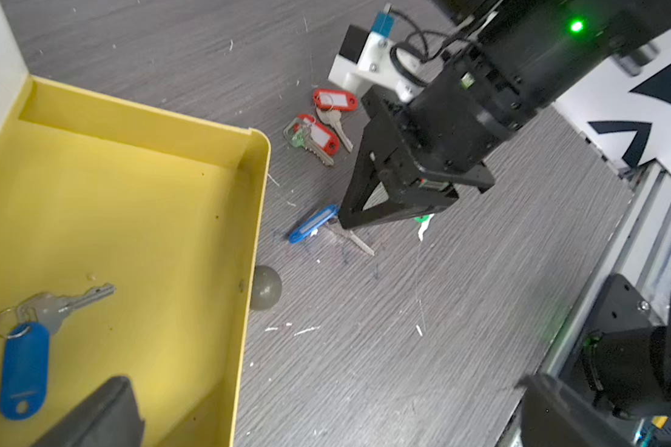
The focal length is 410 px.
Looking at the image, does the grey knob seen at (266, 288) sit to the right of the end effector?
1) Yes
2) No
2
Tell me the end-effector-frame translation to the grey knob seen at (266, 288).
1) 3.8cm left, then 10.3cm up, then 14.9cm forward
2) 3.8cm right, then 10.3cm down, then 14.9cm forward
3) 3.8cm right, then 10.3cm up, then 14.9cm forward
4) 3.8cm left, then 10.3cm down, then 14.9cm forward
4
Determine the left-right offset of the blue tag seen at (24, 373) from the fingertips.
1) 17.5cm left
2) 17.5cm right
1
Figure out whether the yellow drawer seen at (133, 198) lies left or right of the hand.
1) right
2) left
2
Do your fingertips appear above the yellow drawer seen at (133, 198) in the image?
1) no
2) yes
1
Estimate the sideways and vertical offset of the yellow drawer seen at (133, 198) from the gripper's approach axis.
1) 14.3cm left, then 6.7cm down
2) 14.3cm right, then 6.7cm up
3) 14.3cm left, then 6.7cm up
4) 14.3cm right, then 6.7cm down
1
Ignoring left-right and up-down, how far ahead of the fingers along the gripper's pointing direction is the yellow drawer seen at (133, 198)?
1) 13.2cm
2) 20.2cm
2
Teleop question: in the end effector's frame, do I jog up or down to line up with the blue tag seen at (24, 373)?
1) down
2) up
1
